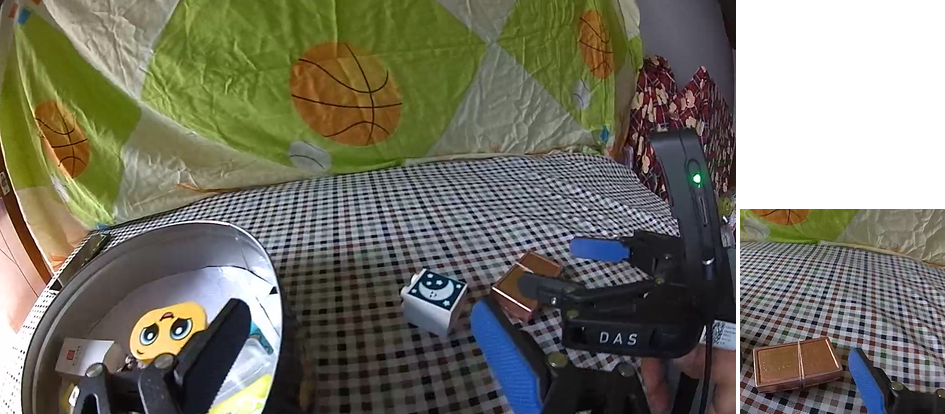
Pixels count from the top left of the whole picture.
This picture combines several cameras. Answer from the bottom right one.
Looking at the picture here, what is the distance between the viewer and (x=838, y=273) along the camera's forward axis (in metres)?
0.287

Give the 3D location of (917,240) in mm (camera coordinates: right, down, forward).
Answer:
(173, -147, 333)

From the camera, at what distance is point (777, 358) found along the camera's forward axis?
0.139 meters

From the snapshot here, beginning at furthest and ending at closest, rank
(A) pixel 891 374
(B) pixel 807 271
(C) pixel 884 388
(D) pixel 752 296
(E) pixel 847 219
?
(E) pixel 847 219 > (B) pixel 807 271 > (D) pixel 752 296 > (A) pixel 891 374 > (C) pixel 884 388

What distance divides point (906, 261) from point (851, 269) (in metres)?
0.138

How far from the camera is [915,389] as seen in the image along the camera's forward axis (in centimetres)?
15.3

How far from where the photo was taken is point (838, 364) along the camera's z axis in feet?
0.480

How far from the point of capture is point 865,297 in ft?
0.823

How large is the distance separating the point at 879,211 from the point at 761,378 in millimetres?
338

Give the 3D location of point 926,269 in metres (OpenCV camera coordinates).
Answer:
(0.187, -0.084, 0.338)

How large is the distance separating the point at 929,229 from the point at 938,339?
240mm

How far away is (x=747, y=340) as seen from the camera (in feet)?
0.542

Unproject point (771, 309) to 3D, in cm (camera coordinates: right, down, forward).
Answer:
(-8.8, -0.3, 20.6)

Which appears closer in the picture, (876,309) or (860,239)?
(876,309)

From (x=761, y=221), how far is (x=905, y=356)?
37.0 cm

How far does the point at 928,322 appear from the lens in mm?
229

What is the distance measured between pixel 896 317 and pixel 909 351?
0.056 meters

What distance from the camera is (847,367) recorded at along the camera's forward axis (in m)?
0.164

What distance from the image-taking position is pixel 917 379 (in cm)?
16.2

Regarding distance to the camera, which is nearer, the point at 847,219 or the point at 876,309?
the point at 876,309

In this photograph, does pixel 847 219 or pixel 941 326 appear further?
pixel 847 219

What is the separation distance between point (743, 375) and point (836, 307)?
138mm

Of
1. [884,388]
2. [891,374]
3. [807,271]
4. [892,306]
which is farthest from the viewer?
[807,271]
